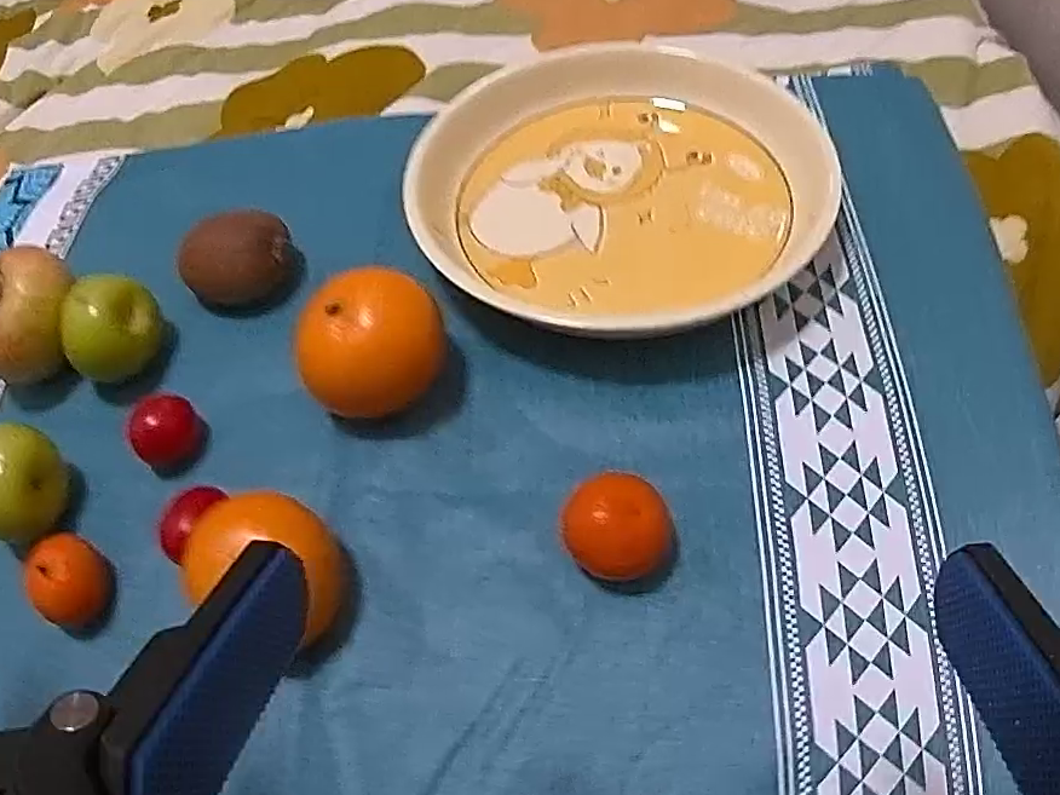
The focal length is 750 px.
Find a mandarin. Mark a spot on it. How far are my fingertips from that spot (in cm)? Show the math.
Where the fingertips would meet: pixel (624, 547), depth ≈ 12.9 cm
Mandarin: pixel (616, 523), depth ≈ 23.6 cm
Forward = object depth - fingertip depth = 23.6 - 12.9 = 10.7 cm
Right of the fingertips ≈ -0.2 cm
Down from the fingertips ≈ 2.2 cm
Distance = √(forward² + right² + down²) = √(10.7² + (-0.2)² + 2.2²) = 10.9 cm
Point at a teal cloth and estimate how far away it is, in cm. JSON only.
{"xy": [519, 677], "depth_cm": 23.2}
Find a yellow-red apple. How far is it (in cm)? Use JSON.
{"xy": [16, 314], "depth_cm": 27.1}
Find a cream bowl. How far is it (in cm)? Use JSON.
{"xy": [810, 156], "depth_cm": 34.3}
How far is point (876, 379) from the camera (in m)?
0.296
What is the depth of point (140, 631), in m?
0.237
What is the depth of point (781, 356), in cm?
30.6
